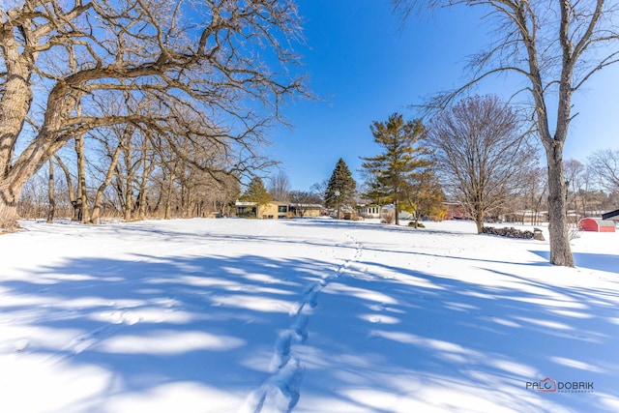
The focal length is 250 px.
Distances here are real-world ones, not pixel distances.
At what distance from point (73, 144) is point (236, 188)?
10180 mm

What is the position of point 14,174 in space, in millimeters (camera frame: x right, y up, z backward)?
(-7424, 802, -6309)

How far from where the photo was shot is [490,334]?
205 cm

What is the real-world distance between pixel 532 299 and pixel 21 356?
15.2ft

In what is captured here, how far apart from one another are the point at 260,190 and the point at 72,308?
3382 centimetres

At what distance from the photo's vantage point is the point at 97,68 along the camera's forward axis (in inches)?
232

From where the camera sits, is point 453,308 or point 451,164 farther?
point 451,164

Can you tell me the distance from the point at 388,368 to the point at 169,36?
8.03 m

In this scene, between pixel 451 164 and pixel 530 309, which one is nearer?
pixel 530 309

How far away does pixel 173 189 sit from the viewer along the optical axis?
25.4 m

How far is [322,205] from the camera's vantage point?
54.3m

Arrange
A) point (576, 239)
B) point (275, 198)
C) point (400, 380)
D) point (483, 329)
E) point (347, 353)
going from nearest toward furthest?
point (400, 380) < point (347, 353) < point (483, 329) < point (576, 239) < point (275, 198)

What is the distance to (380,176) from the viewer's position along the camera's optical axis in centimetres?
2044

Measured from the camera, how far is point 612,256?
703 cm

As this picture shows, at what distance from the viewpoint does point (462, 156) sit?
14.1 m

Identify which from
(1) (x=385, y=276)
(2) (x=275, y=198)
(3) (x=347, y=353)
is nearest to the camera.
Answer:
(3) (x=347, y=353)

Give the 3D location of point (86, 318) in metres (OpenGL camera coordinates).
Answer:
(-1.87, -0.94, -2.10)

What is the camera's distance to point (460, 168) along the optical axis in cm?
1427

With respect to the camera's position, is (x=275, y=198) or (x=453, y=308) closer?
(x=453, y=308)

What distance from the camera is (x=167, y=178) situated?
22891mm

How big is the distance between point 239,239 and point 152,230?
385cm

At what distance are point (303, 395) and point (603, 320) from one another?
9.91 ft

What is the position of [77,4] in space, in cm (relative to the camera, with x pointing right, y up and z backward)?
(-555, 484, -602)
